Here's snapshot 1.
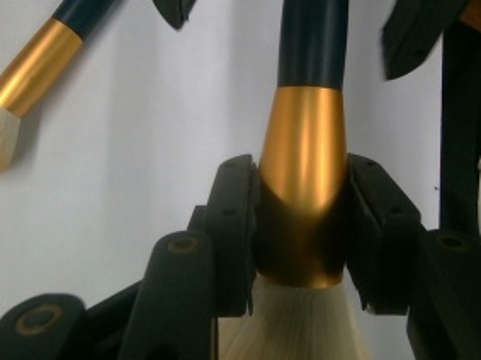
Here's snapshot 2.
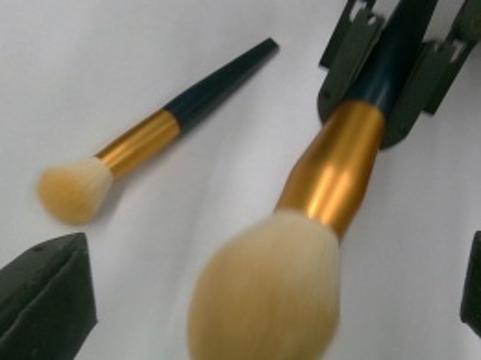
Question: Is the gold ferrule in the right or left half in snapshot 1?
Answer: left

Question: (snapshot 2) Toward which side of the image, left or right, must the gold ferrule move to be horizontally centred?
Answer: left

